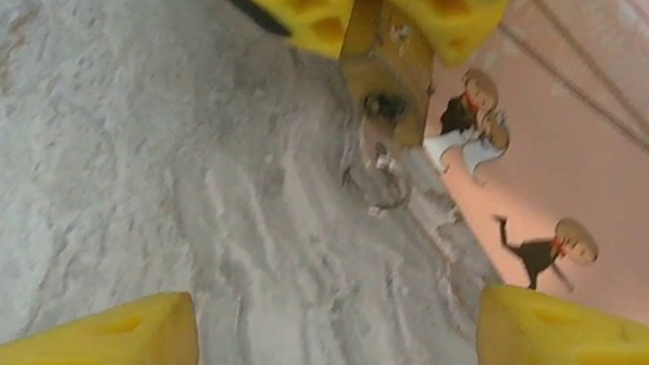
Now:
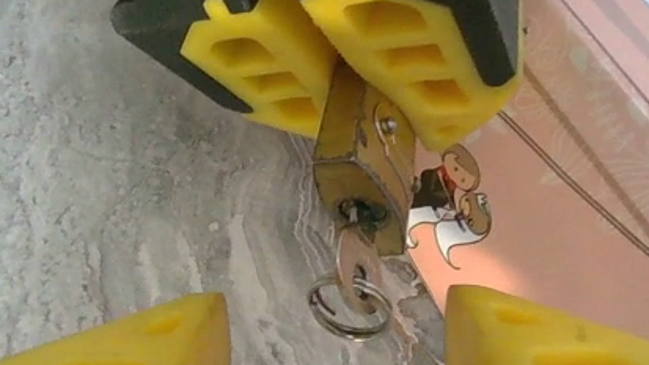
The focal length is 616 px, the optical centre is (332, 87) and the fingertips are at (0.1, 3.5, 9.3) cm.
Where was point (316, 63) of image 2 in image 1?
out of view
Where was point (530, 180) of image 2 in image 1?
[541, 93]
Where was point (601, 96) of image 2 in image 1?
[595, 7]
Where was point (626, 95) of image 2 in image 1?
[616, 3]
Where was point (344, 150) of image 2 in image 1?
[364, 48]
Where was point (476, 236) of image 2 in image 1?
[498, 152]
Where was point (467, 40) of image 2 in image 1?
out of view
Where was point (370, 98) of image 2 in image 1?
[385, 10]
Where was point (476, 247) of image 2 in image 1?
[498, 162]
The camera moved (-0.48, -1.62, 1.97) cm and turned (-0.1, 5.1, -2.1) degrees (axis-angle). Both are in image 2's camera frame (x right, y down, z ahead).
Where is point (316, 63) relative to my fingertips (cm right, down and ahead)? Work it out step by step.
Match in image 1: out of view, so can't triangulate
Estimated depth ≈ 10.5 cm
Right of the camera = (x - centre x) * depth / focal length = (316 - 332) * 10.5 / 616 = -0.3 cm
Down from the camera = (y - centre y) * depth / focal length = (63 - 87) * 10.5 / 616 = -0.4 cm
Offset = (right, down, depth) - fingertips = (-0.3, -0.4, 10.5) - (0.1, 3.5, 9.3) = (-0.4, -3.9, 1.2) cm
Between the fingers? no
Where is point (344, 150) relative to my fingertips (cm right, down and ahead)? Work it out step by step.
Match in image 1: (364, 48)
Lens distortion: small
Without the rotation = (364, 48) rotated by (0.1, -5.1, 2.1) degrees = (311, 47)
Parallax in y = 47 - 150 = -103 px
Pixels from centre = 47 - 87 = -40 px
Depth = (focal length * move down - pixels from centre * move ahead) / parallax = (616 * (-1.62) - (-40) * 1.97) / (-103) = (-997.92 - (-78.8)) / (-103) = -919.12 / (-103) = 8.9 cm
Right of the camera = (x - centre x) * depth / focal length = (344 - 332) * 8.9 / 616 = 0.2 cm
Down from the camera = (y - centre y) * depth / focal length = (150 - 87) * 8.9 / 616 = 0.9 cm
Offset = (right, down, depth) - fingertips = (0.2, 0.9, 8.9) - (0.1, 3.5, 9.3) = (0.1, -2.6, -0.4) cm
Between the fingers? no
